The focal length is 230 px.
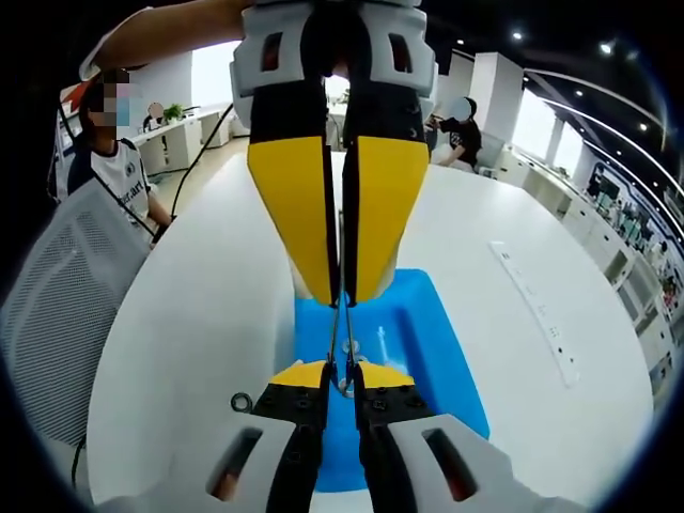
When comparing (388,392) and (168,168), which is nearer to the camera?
(388,392)

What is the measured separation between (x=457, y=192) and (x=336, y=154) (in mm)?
372

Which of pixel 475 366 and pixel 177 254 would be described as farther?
pixel 177 254

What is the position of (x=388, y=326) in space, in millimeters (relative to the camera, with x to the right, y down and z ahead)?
(44, 65, 215)

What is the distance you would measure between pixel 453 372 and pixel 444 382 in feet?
0.051

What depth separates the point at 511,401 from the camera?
5.91 inches

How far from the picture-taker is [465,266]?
0.302m

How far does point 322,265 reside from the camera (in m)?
0.059

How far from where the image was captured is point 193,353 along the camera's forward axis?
0.167 meters

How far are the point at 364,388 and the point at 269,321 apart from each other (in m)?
0.154

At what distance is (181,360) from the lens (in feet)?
0.515

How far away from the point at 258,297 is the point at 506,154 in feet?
11.540

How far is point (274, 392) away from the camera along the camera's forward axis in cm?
7.2

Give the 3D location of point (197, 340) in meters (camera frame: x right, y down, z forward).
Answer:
(-0.144, 0.078, 0.177)

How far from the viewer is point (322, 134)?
0.053 meters

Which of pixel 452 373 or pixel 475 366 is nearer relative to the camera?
pixel 452 373

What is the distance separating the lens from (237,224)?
12.64 inches
